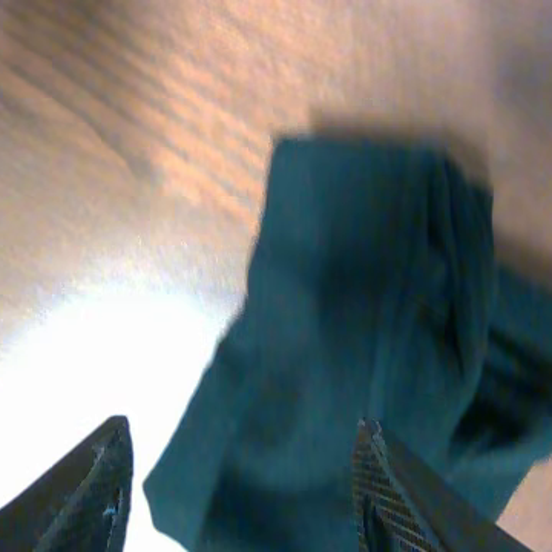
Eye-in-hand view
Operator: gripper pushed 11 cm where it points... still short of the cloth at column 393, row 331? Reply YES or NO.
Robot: YES.
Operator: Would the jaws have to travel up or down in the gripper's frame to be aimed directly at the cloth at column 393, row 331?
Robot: down
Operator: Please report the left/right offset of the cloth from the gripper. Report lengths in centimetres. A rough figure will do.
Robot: 7 to the right
